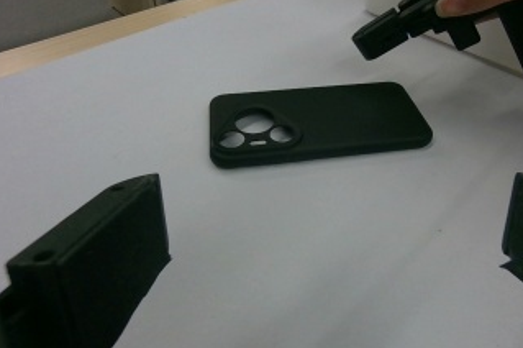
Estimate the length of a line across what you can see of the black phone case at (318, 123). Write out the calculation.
Real size ~ 16.6 cm
Edge pixels: (210, 132), (422, 115)
Size in the image = sqrt((422 - 210)**2 + (132 - 115)**2) = 213 px
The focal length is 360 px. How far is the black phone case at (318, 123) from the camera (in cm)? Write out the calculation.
Depth = focal length * real size / size in the image = 360 * 16.6 / 213 = 28.1 cm
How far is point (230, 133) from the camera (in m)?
0.264
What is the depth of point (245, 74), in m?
0.333
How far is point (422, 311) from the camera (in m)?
0.185
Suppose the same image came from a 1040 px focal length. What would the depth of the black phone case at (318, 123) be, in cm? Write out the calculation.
Depth = focal length * real size / size in the image = 1040 * 16.6 / 213 = 81.1 cm
